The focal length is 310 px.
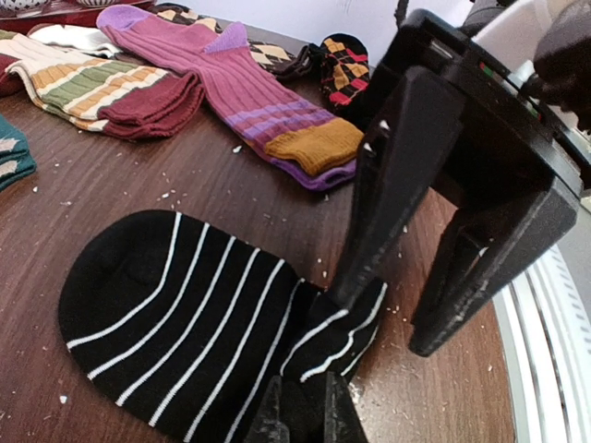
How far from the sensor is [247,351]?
0.342 ft

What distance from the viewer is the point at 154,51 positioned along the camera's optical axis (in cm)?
22.5

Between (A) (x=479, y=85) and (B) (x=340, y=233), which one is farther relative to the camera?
(B) (x=340, y=233)

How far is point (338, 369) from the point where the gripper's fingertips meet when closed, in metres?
0.014

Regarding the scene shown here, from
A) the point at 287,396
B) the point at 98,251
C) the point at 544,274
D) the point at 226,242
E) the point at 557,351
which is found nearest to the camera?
the point at 287,396

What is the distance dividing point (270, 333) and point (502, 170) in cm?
10.8

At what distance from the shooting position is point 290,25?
1.492ft

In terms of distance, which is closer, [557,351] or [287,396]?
[287,396]

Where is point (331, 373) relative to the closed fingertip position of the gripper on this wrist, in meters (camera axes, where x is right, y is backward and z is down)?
(0.008, 0.007, -0.009)

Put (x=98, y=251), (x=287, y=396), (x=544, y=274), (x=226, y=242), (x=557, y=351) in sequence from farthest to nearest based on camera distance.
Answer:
(x=544, y=274) > (x=557, y=351) > (x=226, y=242) > (x=98, y=251) > (x=287, y=396)

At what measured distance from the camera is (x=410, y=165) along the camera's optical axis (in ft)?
0.281

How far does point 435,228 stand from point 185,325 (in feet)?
0.555

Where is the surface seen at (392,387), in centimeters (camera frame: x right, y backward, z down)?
(3.8, -11.6, 6.6)

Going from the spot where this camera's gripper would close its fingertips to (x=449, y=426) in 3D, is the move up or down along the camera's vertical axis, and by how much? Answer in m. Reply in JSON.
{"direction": "down", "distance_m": 0.035}

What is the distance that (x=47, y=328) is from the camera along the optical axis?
0.282 ft

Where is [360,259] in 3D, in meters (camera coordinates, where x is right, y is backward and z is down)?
(0.017, -0.093, 0.009)

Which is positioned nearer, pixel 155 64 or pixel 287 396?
pixel 287 396

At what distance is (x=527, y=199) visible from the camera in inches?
3.59

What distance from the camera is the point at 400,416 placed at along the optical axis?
0.354 feet

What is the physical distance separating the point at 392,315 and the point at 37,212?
18.3 centimetres

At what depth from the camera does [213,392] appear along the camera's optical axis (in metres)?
0.091

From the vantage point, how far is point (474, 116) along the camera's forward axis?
8.7cm

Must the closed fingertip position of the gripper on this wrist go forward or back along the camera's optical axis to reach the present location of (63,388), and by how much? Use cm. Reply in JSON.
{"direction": "back", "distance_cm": 1.8}

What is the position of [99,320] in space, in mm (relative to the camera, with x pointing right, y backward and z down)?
(-73, -91, 32)

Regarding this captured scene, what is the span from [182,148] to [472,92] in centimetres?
15.8

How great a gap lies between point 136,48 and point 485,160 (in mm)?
292
